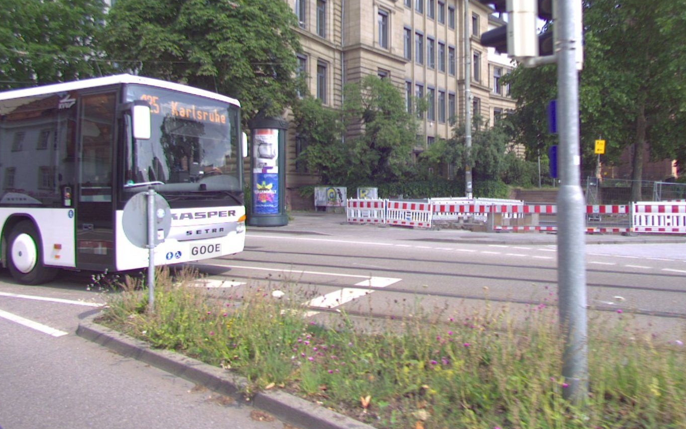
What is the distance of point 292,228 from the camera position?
20735 mm

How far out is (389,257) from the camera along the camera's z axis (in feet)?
35.0

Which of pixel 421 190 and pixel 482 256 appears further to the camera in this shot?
pixel 421 190

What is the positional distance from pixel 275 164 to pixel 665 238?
14.6 metres

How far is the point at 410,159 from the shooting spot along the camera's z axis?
1109 inches

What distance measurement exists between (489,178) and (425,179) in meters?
3.61

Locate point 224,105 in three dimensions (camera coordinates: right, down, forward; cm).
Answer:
(-207, -187, 901)

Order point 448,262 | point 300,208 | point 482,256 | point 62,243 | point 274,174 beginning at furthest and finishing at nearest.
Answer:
point 300,208
point 274,174
point 482,256
point 448,262
point 62,243

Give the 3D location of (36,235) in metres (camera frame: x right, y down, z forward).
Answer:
(-4.73, 0.31, 8.35)

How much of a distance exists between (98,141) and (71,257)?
3153 mm

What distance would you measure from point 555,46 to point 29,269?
847 cm

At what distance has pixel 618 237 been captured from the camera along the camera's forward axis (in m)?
14.8

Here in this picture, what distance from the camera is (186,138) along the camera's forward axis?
9876 mm

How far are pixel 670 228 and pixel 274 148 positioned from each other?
14967 millimetres

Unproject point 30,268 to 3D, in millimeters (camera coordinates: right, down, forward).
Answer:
(-4879, 809, 8494)

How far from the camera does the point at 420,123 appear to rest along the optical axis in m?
28.6

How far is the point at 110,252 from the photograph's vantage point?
7.25 m

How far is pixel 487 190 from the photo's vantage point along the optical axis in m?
24.7

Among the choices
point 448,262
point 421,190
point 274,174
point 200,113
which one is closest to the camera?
point 200,113

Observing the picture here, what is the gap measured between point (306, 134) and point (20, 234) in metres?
22.5

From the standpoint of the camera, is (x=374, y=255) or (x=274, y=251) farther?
(x=274, y=251)

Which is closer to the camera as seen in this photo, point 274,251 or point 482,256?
point 482,256

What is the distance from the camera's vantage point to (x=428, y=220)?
22699 millimetres
